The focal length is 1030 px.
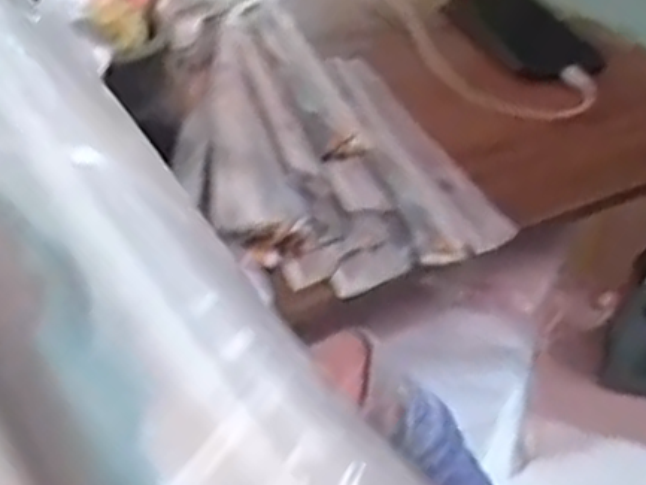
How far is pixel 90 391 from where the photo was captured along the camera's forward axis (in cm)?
12.6

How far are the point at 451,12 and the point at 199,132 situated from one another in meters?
0.305

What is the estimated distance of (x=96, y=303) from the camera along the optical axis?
0.141 m

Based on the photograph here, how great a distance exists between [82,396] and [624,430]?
66.8 cm

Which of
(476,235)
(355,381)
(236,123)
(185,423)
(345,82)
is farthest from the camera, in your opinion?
(345,82)

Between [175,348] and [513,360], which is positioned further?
[513,360]

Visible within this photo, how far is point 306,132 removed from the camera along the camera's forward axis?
28.59 inches

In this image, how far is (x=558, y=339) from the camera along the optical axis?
83.7 cm

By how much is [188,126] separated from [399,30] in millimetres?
273

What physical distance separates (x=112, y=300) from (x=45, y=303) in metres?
0.011

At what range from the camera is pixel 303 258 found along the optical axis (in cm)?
61.9

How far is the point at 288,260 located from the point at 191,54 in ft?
0.772

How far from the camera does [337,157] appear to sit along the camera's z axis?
68.8 centimetres

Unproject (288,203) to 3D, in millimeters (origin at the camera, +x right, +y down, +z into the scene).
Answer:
(-21, -24, 629)

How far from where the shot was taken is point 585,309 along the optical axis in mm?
844

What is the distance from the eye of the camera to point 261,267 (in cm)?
61.5

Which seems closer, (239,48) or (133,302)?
(133,302)

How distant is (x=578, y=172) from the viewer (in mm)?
787

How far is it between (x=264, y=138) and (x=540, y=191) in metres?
0.233

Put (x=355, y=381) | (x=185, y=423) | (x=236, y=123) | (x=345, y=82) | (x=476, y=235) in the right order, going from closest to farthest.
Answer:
(x=185, y=423), (x=355, y=381), (x=476, y=235), (x=236, y=123), (x=345, y=82)

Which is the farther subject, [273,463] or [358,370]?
[358,370]

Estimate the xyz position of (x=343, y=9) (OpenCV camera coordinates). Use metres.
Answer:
(0.020, -0.224, 1.002)

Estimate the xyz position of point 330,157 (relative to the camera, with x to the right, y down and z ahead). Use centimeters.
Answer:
(0.5, -5.7, 68.9)
